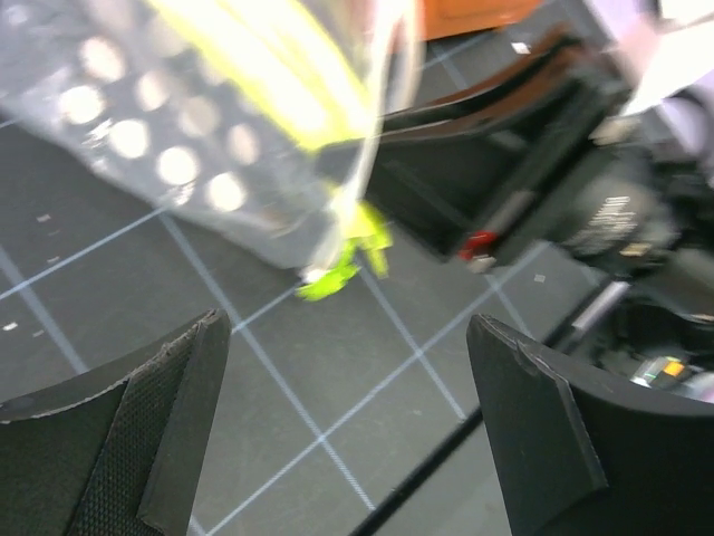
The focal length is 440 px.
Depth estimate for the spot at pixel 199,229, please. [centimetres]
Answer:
About 34 cm
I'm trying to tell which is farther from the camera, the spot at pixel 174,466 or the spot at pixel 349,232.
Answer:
The spot at pixel 349,232
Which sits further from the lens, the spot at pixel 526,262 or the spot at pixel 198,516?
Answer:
The spot at pixel 526,262
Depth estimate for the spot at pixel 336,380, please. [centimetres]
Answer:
About 35 cm
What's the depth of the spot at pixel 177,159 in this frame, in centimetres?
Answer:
About 32 cm
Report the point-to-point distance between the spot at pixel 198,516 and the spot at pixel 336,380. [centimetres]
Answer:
About 14 cm
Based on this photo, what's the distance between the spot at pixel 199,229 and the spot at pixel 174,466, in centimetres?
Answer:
About 26 cm
